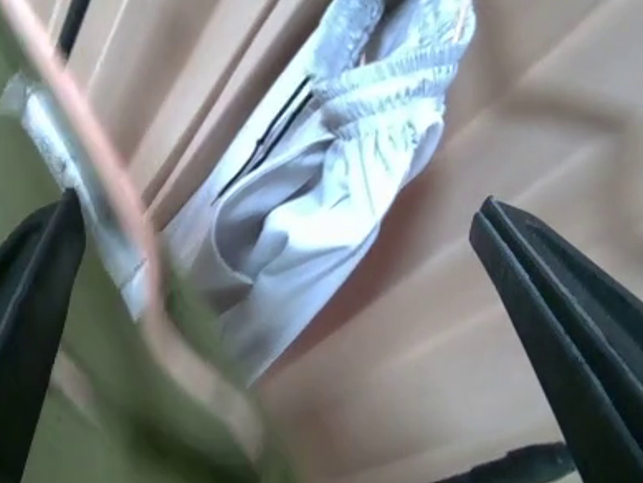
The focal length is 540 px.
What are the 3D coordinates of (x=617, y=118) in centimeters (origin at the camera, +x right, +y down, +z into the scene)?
(26.8, -11.3, 53.5)

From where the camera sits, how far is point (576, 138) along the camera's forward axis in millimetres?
562

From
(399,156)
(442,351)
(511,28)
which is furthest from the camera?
(442,351)

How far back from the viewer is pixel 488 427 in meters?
0.764

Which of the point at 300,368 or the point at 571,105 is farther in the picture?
the point at 300,368

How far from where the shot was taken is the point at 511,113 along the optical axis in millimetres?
577

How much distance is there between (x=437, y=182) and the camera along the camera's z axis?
2.159 feet

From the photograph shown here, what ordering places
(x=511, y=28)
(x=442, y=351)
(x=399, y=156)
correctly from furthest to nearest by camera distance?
(x=442, y=351) → (x=511, y=28) → (x=399, y=156)

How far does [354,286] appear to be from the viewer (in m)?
0.790

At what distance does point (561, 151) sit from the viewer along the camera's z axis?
574 mm

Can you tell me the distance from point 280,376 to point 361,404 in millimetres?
159

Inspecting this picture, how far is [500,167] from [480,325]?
20.9 cm

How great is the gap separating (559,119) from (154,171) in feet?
2.041

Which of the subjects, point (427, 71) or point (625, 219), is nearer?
point (427, 71)

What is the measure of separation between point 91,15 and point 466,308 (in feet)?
2.288

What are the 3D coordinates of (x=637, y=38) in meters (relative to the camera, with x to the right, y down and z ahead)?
(0.264, -0.172, 0.496)

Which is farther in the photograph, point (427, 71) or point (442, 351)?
point (442, 351)

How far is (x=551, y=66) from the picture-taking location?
537 millimetres

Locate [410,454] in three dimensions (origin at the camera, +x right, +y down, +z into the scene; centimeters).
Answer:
(13.5, 32.9, 86.4)

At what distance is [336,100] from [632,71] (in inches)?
11.73

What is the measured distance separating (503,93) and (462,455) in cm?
51.6

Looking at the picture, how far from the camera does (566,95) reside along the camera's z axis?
547 millimetres

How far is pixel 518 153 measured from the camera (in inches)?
23.48
